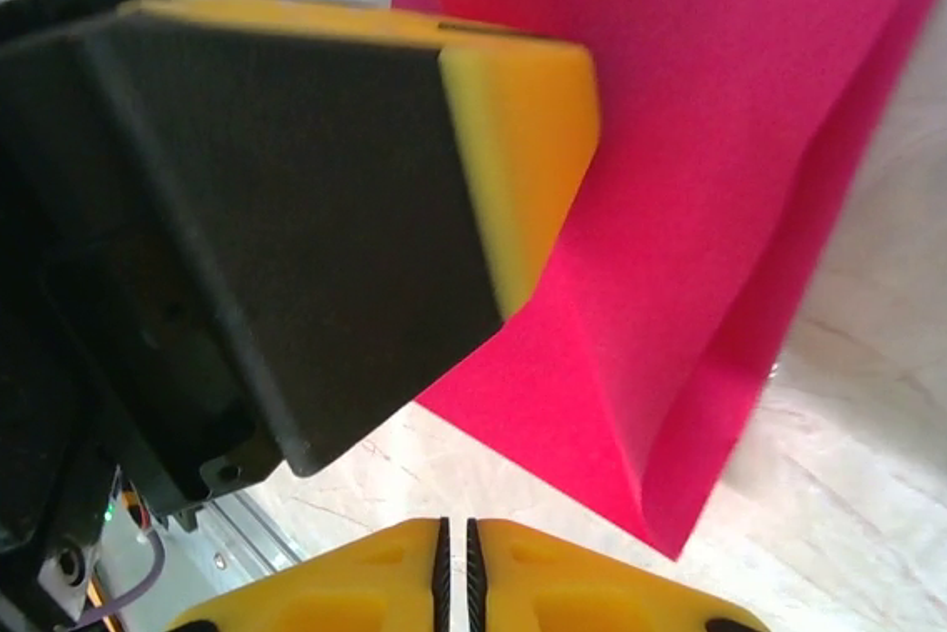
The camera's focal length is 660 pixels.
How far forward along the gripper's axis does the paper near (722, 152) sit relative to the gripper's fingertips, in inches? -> approx. 1.2 in
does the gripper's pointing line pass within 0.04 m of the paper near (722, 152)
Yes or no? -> no
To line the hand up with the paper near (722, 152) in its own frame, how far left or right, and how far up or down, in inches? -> 1.6 in to the right, then 2.0 in up
